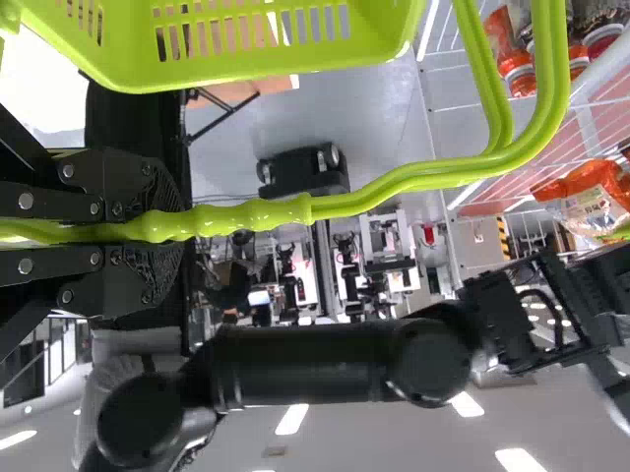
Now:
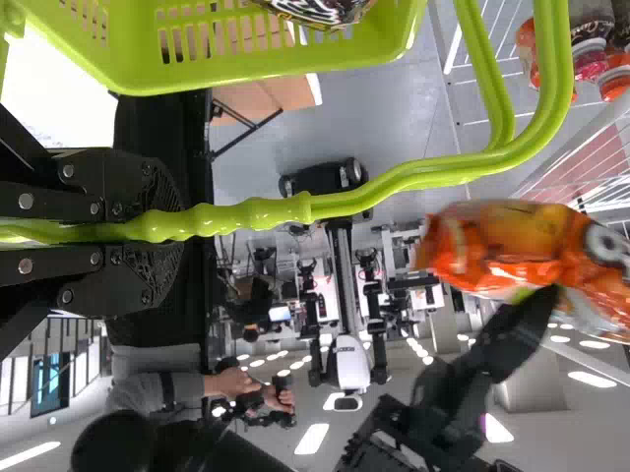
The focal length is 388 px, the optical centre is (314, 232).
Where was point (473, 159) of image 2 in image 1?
moved
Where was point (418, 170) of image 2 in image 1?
moved
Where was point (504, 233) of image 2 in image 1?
moved
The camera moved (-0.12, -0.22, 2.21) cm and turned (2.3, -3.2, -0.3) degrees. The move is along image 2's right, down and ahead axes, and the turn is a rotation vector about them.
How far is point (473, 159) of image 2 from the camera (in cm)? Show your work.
Same point in image 1: it moved, so can't triangulate
Depth ≈ 17.5 cm
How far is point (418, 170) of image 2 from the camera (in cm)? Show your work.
Same point in image 1: it moved, so can't triangulate
Depth ≈ 17.7 cm
